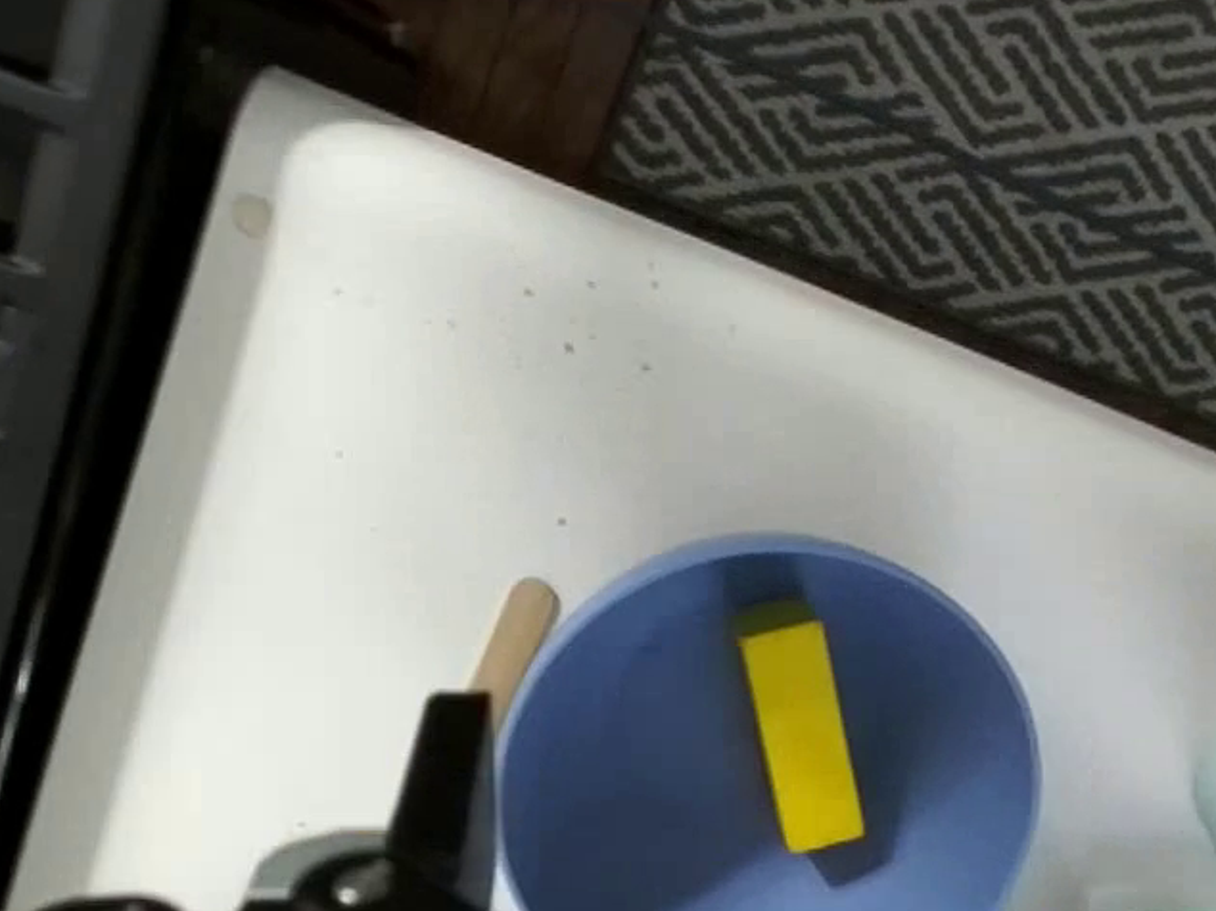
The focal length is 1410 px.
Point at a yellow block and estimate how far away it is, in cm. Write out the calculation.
Location: (800, 725)
Opposite edges: (772, 603), (828, 848)
Size in pixels = √((828 - 772)² + (848 - 603)²) = 251 px
Real size ≈ 8.6 cm
Depth = focal length · real size / size in pixels = 1410 · 8.6 / 251 = 48.3 cm
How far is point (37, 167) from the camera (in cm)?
40.0
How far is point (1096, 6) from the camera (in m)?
1.29
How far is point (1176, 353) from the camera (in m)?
1.39
